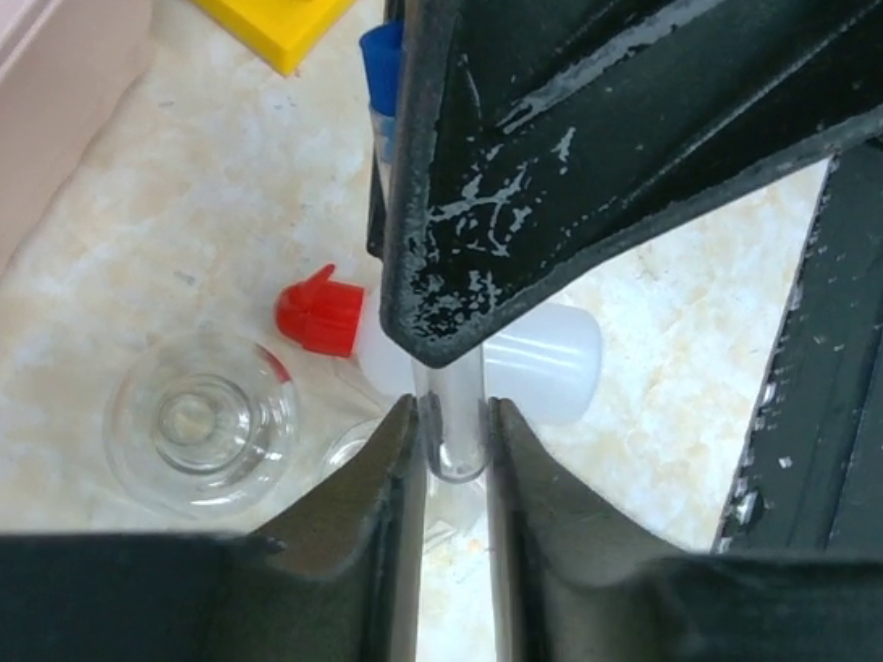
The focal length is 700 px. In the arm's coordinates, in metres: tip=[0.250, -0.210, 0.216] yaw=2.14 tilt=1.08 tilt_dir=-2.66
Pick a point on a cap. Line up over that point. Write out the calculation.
Cap: at (317, 306)
Where the gripper would land: (456, 417)
Offset right in the picture ≈ -0.038 m
Offset up in the picture ≈ 0.060 m
Picture right, in the arm's axes = (cos(yaw), sin(yaw)) = (cos(2.14), sin(2.14)) = (-0.539, 0.842)
Picture up, in the arm's axes = (-sin(yaw), cos(yaw)) = (-0.842, -0.539)
Move = offset right × picture right + offset up × picture up = -0.038 × (-0.539, 0.842) + 0.060 × (-0.842, -0.539) = (-0.030, -0.064) m
Target = tip + move = (0.250, -0.210) + (-0.030, -0.064) = (0.220, -0.274) m
Distance to move = √((-0.030)² + (-0.064)²) = 0.071 m
Lined up to begin with (within 0.02 m)? 0.071 ≥ 0.02, so no
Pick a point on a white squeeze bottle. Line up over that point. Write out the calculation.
White squeeze bottle: at (542, 358)
Where the gripper would land: (456, 417)
Offset right in the picture ≈ 0.064 m
Offset up in the picture ≈ 0.039 m
Picture right, in the arm's axes = (cos(yaw), sin(yaw)) = (cos(2.14), sin(2.14)) = (-0.539, 0.842)
Picture up, in the arm's axes = (-sin(yaw), cos(yaw)) = (-0.842, -0.539)
Move = offset right × picture right + offset up × picture up = 0.064 × (-0.539, 0.842) + 0.039 × (-0.842, -0.539) = (-0.067, 0.033) m
Target = tip + move = (0.250, -0.210) + (-0.067, 0.033) = (0.183, -0.177) m
Distance to move = √((-0.067)² + 0.033²) = 0.075 m
Lined up to begin with (within 0.02 m)? 0.075 ≥ 0.02, so no
